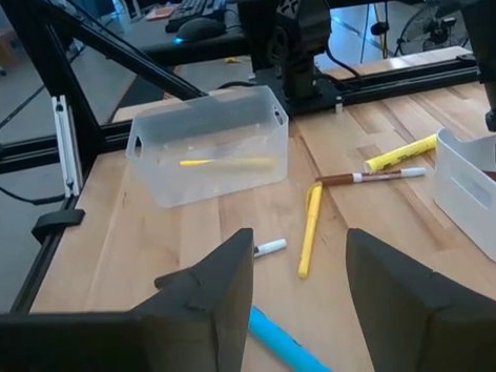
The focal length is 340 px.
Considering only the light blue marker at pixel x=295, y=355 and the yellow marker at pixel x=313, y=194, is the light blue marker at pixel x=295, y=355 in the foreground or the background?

the foreground

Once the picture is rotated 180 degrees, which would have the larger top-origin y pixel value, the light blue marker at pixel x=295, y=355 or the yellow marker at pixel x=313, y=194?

the yellow marker

